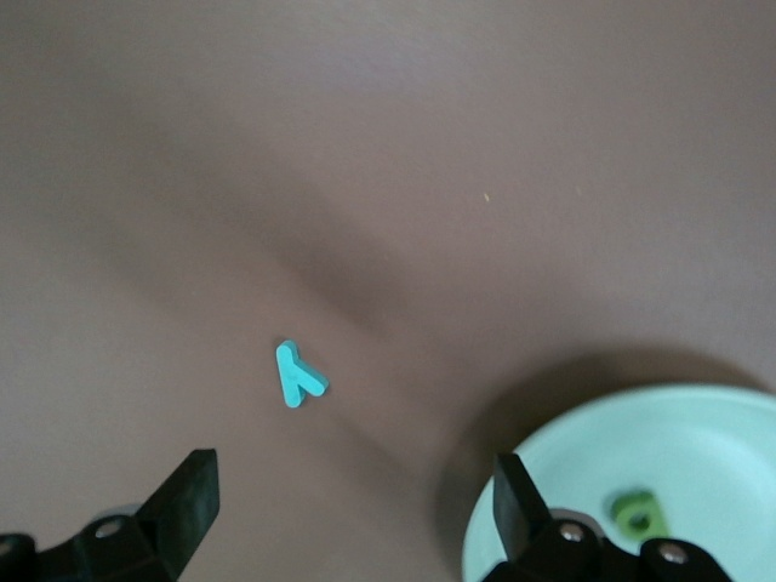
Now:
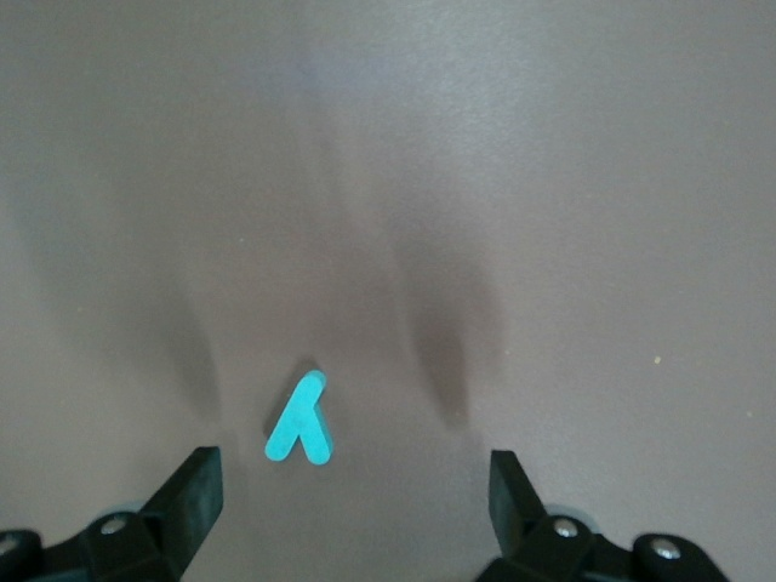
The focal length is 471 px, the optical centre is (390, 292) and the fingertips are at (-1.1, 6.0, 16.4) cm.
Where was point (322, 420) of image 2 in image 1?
[308, 369]
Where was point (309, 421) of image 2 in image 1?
[299, 373]
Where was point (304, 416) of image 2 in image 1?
[294, 372]
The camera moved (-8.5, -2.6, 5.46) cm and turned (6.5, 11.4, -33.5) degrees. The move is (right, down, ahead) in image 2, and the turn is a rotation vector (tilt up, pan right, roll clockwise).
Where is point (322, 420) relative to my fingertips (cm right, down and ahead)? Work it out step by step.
In image 1: (308, 369)
Lens distortion: small
Corrected for the turn = (308, 369) rotated by (-6.5, -11.4, 33.5) degrees = (161, 337)
Parallax in x = 161 - 322 = -161 px
Pixels from centre = 161 - 390 = -229 px
Depth = (focal length × move right - pixels from centre × move ahead) / parallax = (471 × (-8.5) - (-229) × 5.46) / (-161) = (-4003.5 - (-1250.34)) / (-161) = -2753.16 / (-161) = 17.1 cm
Right of the camera = (x - centre x) × depth / focal length = (322 - 390) × 17.1 / 471 = -2.5 cm
Down from the camera = (y - centre y) × depth / focal length = (420 - 292) × 17.1 / 471 = 4.6 cm
From the fingertips = (right, down, depth) - fingertips = (-2.5, 4.6, 17.1) - (-1.1, 6.0, 16.4) = (-1.4, -1.4, 0.7) cm
If I closed now, would that point be between the fingertips? maybe
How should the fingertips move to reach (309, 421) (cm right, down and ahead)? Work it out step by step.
In image 1: (299, 373)
Lens distortion: small
Corrected for the turn = (299, 373) rotated by (-6.5, -11.4, 33.5) degrees = (150, 335)
Parallax in x = 150 - 309 = -159 px
Pixels from centre = 150 - 390 = -240 px
Depth = (focal length × move right - pixels from centre × move ahead) / parallax = (471 × (-8.5) - (-240) × 5.46) / (-159) = (-4003.5 - (-1310.4)) / (-159) = -2693.1 / (-159) = 16.9 cm
Right of the camera = (x - centre x) × depth / focal length = (309 - 390) × 16.9 / 471 = -2.9 cm
Down from the camera = (y - centre y) × depth / focal length = (421 - 292) × 16.9 / 471 = 4.6 cm
From the fingertips = (right, down, depth) - fingertips = (-2.9, 4.6, 16.9) - (-1.1, 6.0, 16.4) = (-1.8, -1.4, 0.5) cm
If I closed now, would that point be between the fingertips? maybe
